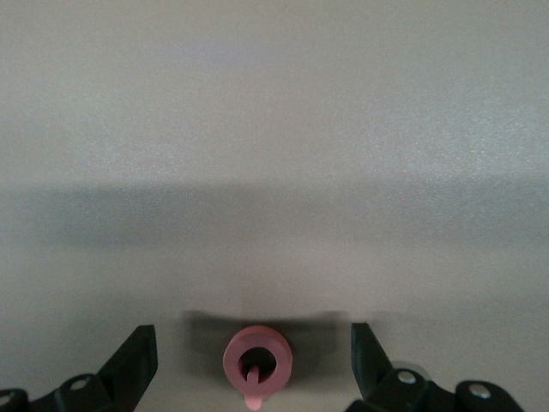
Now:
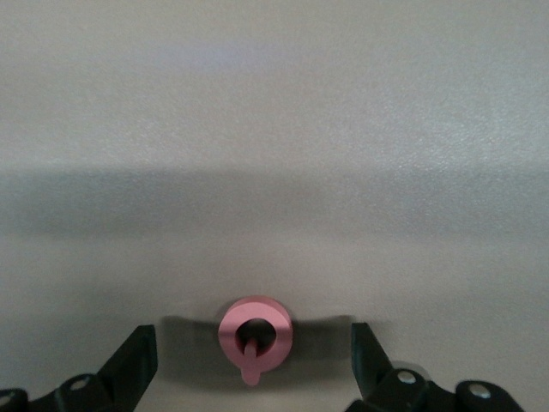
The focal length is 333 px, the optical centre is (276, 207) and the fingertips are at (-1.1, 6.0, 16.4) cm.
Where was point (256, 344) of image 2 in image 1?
[258, 371]
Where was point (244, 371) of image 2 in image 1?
[247, 396]
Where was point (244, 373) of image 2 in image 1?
[246, 399]
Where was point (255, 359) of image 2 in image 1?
[257, 385]
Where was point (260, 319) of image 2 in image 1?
[261, 347]
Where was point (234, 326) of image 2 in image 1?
[237, 354]
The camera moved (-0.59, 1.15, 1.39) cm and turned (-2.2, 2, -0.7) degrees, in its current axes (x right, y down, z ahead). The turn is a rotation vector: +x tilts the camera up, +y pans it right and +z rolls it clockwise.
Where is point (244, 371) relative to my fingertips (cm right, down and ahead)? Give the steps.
In image 1: (247, 396)
Lens distortion: small
With the camera's turn undone = (247, 396) rotated by (2.2, -2, 0.7) degrees = (234, 380)
Shift in x = 234 - 244 = -10 px
Pixels from centre = 234 - 276 = -42 px
Depth = (focal length * move right - pixels from centre * move ahead) / shift = (333 * (-0.59) - (-42) * 1.39) / (-10) = (-196.47 - (-58.38)) / (-10) = -138.09 / (-10) = 13.8 cm
Right of the camera = (x - centre x) * depth / focal length = (244 - 276) * 13.8 / 333 = -1.3 cm
Down from the camera = (y - centre y) * depth / focal length = (371 - 207) * 13.8 / 333 = 6.8 cm
From the fingertips = (right, down, depth) - fingertips = (-1.3, 6.8, 13.8) - (-1.1, 6.0, 16.4) = (-0.2, 0.8, -2.6) cm
Between the fingers? maybe
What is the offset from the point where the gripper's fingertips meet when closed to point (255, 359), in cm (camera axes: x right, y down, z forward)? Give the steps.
In image 1: (257, 385)
Lens distortion: small
With the camera's turn undone = (257, 385) rotated by (2.2, -2, 0.7) degrees = (244, 369)
Shift in x = 244 - 255 = -11 px
Pixels from centre = 244 - 276 = -32 px
Depth = (focal length * move right - pixels from centre * move ahead) / shift = (333 * (-0.59) - (-32) * 1.39) / (-11) = (-196.47 - (-44.48)) / (-11) = -151.99 / (-11) = 13.8 cm
Right of the camera = (x - centre x) * depth / focal length = (255 - 276) * 13.8 / 333 = -0.9 cm
Down from the camera = (y - centre y) * depth / focal length = (359 - 207) * 13.8 / 333 = 6.3 cm
From the fingertips = (right, down, depth) - fingertips = (-0.9, 6.3, 13.8) - (-1.1, 6.0, 16.4) = (0.2, 0.3, -2.6) cm
Between the fingers? maybe
